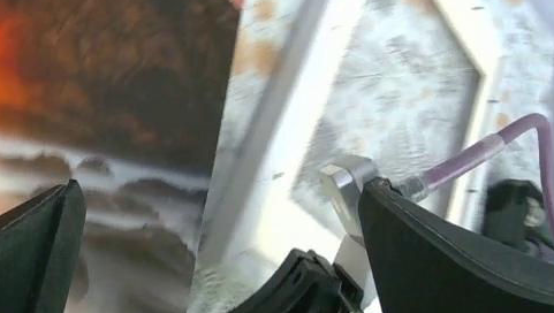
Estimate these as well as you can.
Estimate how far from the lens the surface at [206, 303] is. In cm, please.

about 34.9 cm

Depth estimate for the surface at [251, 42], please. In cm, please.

about 37.8 cm

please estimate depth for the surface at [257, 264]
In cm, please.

about 35.1 cm

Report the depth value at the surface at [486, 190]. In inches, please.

about 27.9 in

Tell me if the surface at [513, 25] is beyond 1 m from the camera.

no

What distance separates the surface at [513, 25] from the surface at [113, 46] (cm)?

about 70.7 cm

